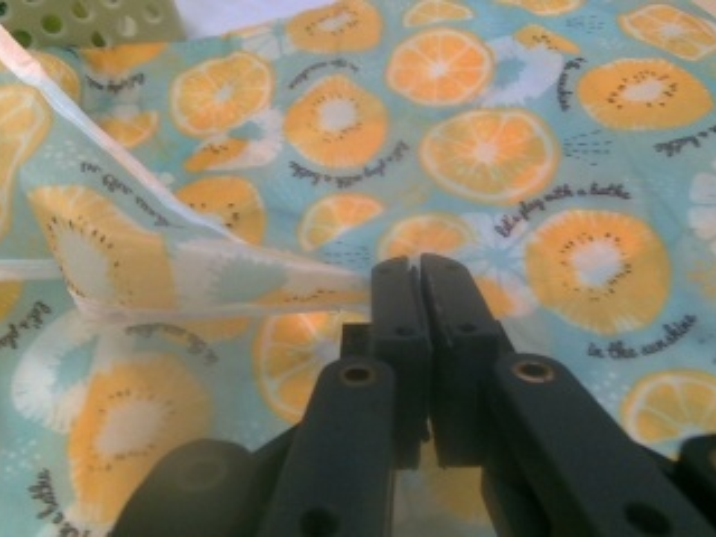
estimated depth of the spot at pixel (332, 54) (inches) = 9.0
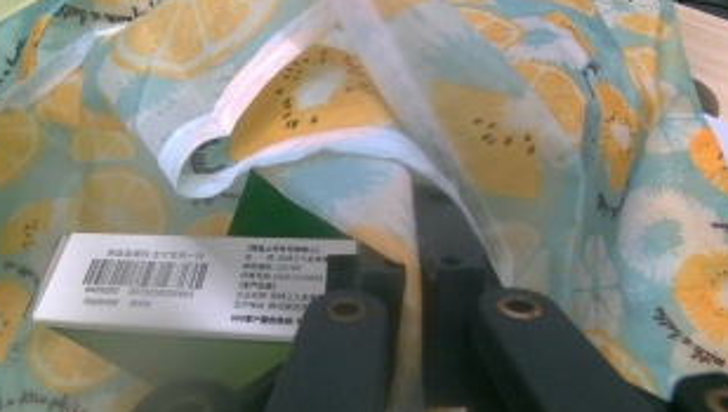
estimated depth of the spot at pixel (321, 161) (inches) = 4.0
